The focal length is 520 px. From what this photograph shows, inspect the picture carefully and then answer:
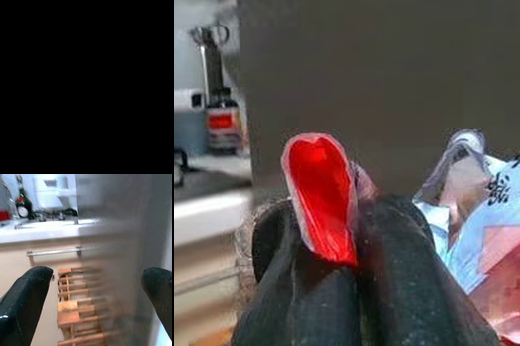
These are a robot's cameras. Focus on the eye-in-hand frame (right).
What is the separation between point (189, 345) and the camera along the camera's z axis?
639 millimetres

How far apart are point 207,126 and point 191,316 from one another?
0.403m

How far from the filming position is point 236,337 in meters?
0.064

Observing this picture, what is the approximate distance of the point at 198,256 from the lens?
635 millimetres

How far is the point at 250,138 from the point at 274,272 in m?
0.563

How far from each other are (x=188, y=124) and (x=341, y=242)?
941mm

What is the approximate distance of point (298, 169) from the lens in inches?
3.03

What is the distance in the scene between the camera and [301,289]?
65mm

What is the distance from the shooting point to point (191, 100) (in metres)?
0.826

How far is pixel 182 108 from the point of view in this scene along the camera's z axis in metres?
0.831

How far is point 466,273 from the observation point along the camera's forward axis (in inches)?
4.14

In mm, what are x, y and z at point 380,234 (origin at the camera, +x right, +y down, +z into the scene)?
(5, 9, 73)

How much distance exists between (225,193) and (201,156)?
30.4 centimetres

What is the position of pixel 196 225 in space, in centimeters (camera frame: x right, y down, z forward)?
(-18.4, 6.5, 61.8)

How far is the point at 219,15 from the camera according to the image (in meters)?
1.131

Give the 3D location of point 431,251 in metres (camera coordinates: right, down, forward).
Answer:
(0.012, 0.011, 0.072)

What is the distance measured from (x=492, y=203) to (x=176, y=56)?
857 millimetres
